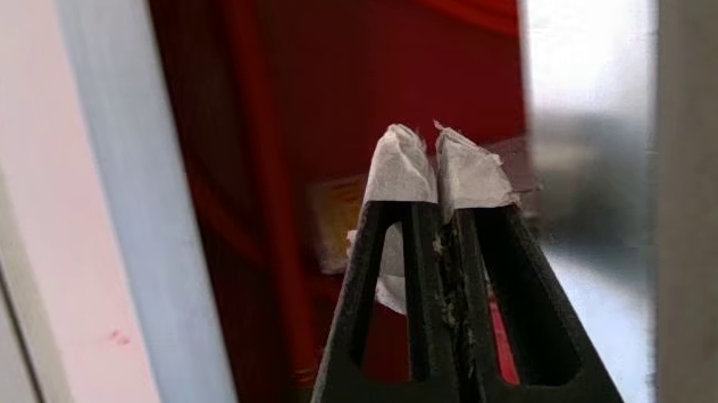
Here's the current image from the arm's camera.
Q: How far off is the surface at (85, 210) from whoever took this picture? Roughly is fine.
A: Somewhere near 0.52m.
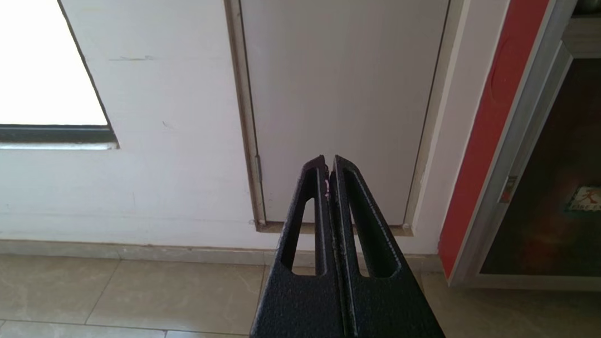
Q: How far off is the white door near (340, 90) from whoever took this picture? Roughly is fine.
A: Somewhere near 1.03m.
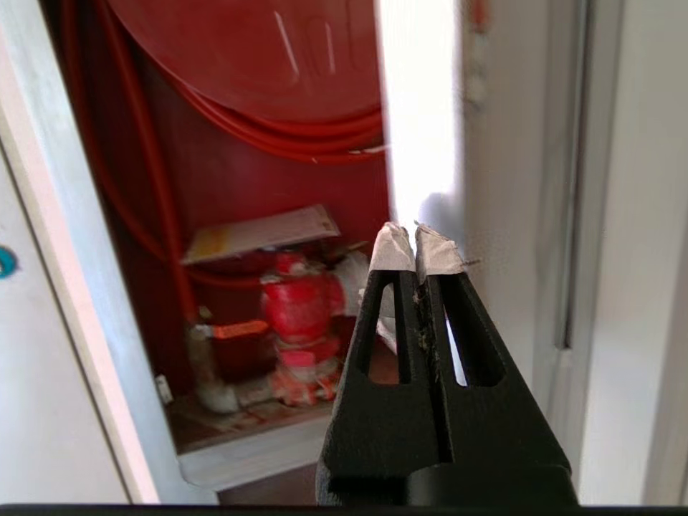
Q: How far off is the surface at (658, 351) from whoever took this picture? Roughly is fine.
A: Somewhere near 0.61m.
